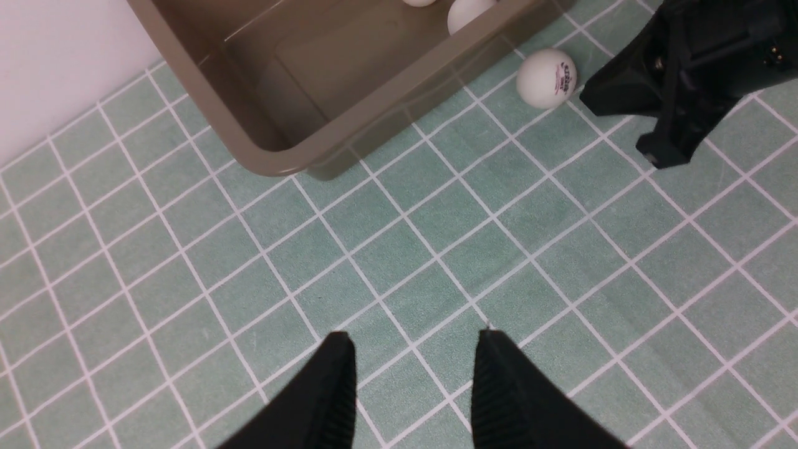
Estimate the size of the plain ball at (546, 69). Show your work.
Physical size: about 4.0 cm
Endpoints: (546, 49), (546, 108)
Apparent size = 108 - 49 = 59 px
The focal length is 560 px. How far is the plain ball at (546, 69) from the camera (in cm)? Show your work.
Depth = focal length * physical size / apparent size = 560 * 4.0 / 59 = 38.0 cm
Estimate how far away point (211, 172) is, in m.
0.433
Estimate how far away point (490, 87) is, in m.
0.422
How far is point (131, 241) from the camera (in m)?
0.422
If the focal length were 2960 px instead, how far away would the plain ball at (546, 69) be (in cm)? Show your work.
Depth = focal length * physical size / apparent size = 2960 * 4.0 / 59 = 200.7 cm
